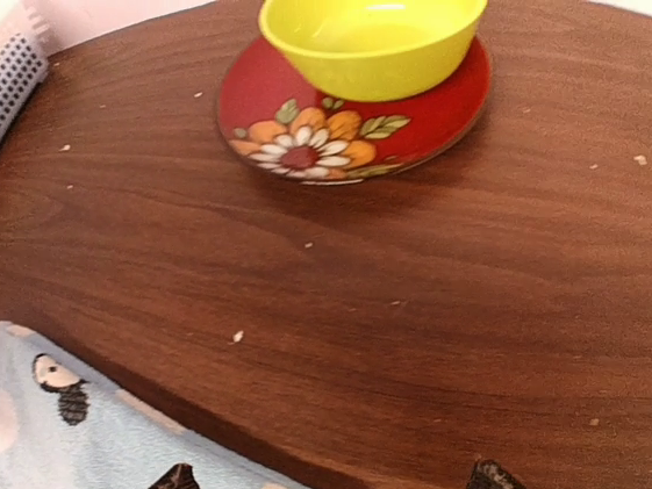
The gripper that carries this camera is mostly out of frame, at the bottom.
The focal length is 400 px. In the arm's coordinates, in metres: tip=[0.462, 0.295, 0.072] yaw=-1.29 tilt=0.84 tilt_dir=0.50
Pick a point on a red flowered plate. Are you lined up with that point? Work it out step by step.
Red flowered plate: at (300, 134)
Going straight down, the gripper lands at: (368, 468)
Gap right in the picture ≈ -0.026 m
Gap up in the picture ≈ 0.162 m
Picture right, in the arm's axes = (cos(yaw), sin(yaw)) = (cos(-1.29), sin(-1.29)) = (0.277, -0.961)
Picture up, in the arm's axes = (-sin(yaw), cos(yaw)) = (0.961, 0.277)
Move = gap right × picture right + gap up × picture up = -0.026 × (0.277, -0.961) + 0.162 × (0.961, 0.277) = (0.148, 0.070) m
New position = tip + move = (0.462, 0.295) + (0.148, 0.070) = (0.610, 0.365) m
Length of the move = √(0.148² + 0.070²) = 0.164 m
Lined up (within 0.02 m)? 0.164 ≥ 0.02, so no
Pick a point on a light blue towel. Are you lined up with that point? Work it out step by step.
Light blue towel: at (67, 447)
Going straight down, the gripper lands at: (368, 468)
Gap right in the picture ≈ -0.145 m
Gap up in the picture ≈ -0.003 m
Picture right, in the arm's axes = (cos(yaw), sin(yaw)) = (cos(-1.29), sin(-1.29)) = (0.277, -0.961)
Picture up, in the arm's axes = (-sin(yaw), cos(yaw)) = (0.961, 0.277)
Move = gap right × picture right + gap up × picture up = -0.145 × (0.277, -0.961) + (-0.003) × (0.961, 0.277) = (-0.043, 0.139) m
New position = tip + move = (0.462, 0.295) + (-0.043, 0.139) = (0.419, 0.434) m
Length of the move = √((-0.043)² + 0.139²) = 0.145 m
Lined up (within 0.02 m)? 0.145 ≥ 0.02, so no
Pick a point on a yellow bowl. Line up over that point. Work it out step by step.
Yellow bowl: at (377, 64)
Going straight down, the gripper lands at: (368, 468)
Gap right in the picture ≈ 0.020 m
Gap up in the picture ≈ 0.150 m
Picture right, in the arm's axes = (cos(yaw), sin(yaw)) = (cos(-1.29), sin(-1.29)) = (0.277, -0.961)
Picture up, in the arm's axes = (-sin(yaw), cos(yaw)) = (0.961, 0.277)
Move = gap right × picture right + gap up × picture up = 0.020 × (0.277, -0.961) + 0.150 × (0.961, 0.277) = (0.150, 0.022) m
New position = tip + move = (0.462, 0.295) + (0.150, 0.022) = (0.612, 0.317) m
Length of the move = √(0.150² + 0.022²) = 0.152 m
Already lined up (within 0.02 m)? 0.152 ≥ 0.02, so no
